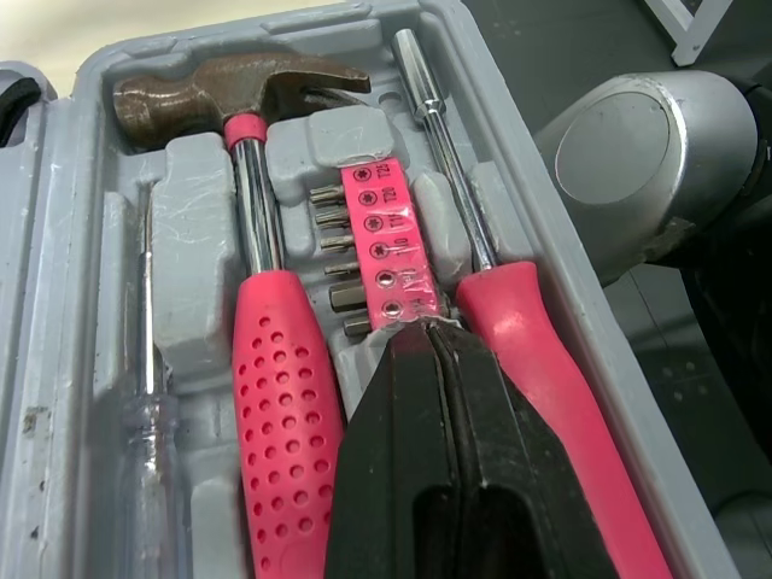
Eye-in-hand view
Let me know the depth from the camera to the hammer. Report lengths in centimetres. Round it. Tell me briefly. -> That's 11 centimeters.
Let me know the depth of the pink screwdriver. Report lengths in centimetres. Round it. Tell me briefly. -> That's 9 centimeters.
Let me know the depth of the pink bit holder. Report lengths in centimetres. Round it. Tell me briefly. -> That's 11 centimeters.
